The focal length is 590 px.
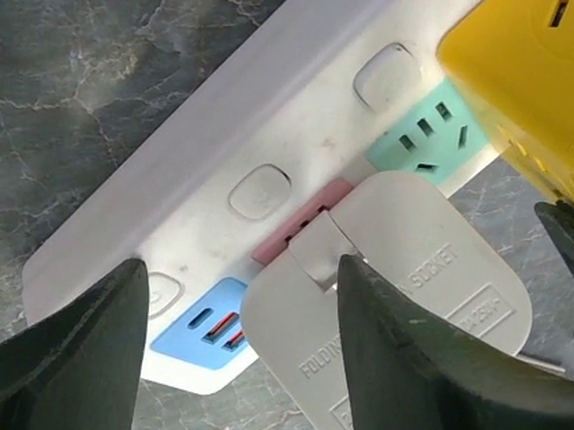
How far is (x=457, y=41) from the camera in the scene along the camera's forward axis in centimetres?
13.8

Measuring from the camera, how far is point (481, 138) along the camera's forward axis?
173 millimetres

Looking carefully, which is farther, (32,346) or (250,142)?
(250,142)

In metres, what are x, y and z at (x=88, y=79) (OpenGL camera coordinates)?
(-0.049, 0.033, -0.142)

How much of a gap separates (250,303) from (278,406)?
153 millimetres

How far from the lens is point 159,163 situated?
149 millimetres

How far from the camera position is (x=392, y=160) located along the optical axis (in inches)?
6.43

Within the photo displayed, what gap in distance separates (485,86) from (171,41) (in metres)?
0.07

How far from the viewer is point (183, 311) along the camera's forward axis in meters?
0.17

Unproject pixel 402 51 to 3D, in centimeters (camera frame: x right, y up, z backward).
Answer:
(2.7, 3.8, -13.8)

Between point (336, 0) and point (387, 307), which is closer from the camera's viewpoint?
point (387, 307)

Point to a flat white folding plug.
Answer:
[397, 276]

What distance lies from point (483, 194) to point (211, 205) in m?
0.15

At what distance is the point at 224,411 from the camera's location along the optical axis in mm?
282

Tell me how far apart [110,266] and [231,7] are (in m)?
0.07

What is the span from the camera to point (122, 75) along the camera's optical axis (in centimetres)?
14.5

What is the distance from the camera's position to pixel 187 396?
260 mm
